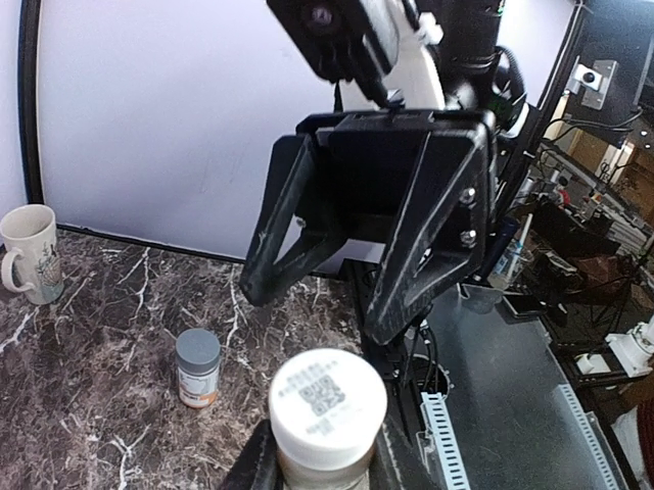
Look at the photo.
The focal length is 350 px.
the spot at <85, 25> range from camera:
17 inches.
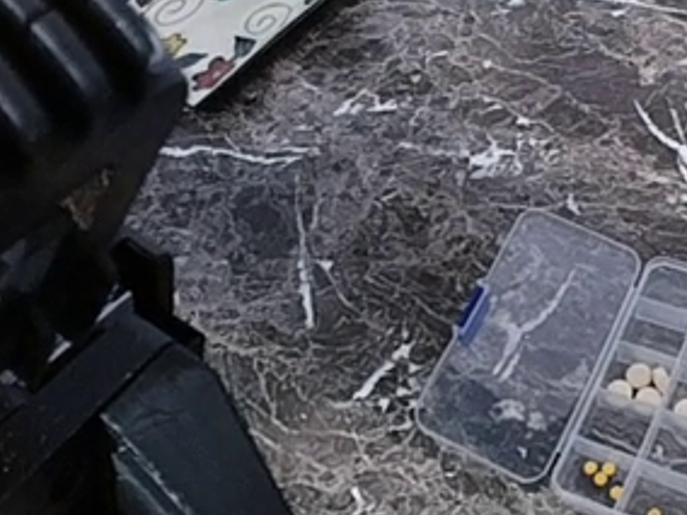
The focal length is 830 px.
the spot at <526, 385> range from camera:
15 inches.
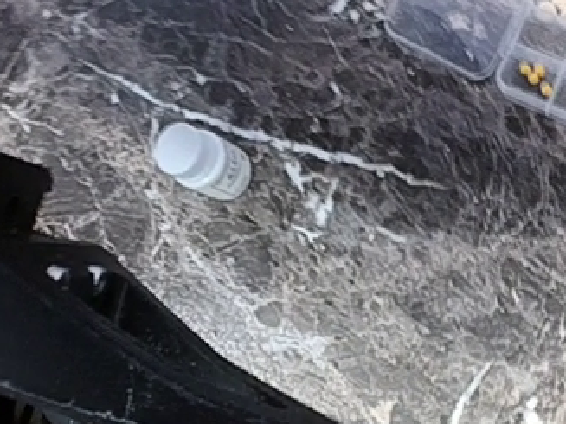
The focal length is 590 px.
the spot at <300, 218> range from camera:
13 inches.
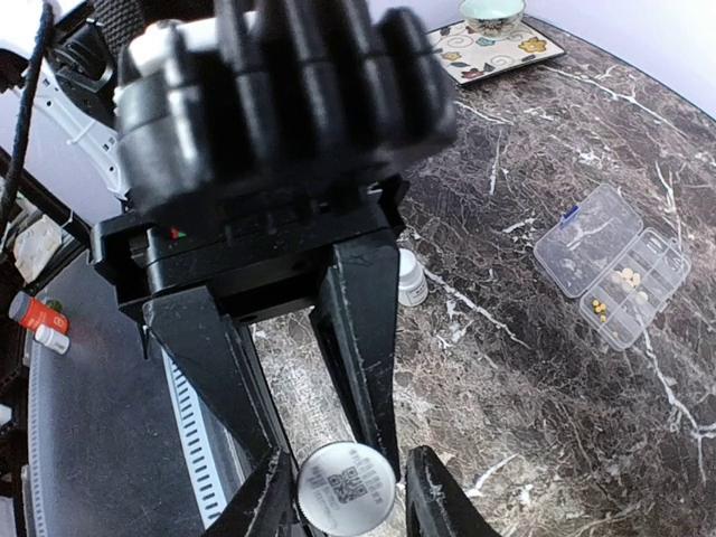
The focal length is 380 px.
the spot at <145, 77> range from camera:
1 inch.
